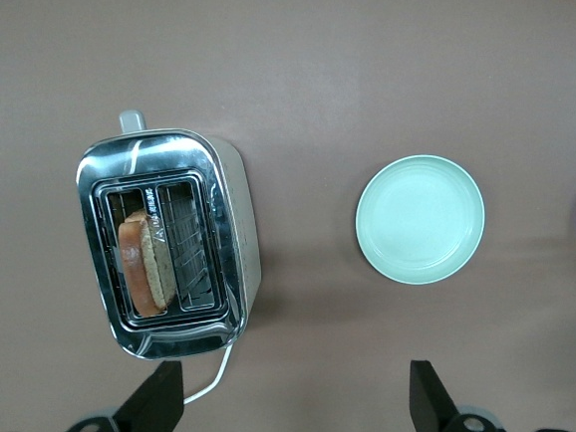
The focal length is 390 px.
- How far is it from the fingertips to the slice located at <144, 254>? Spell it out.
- Ten inches
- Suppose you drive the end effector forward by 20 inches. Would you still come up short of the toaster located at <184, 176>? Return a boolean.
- False
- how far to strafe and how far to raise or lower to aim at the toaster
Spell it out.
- Five inches to the left / four inches up
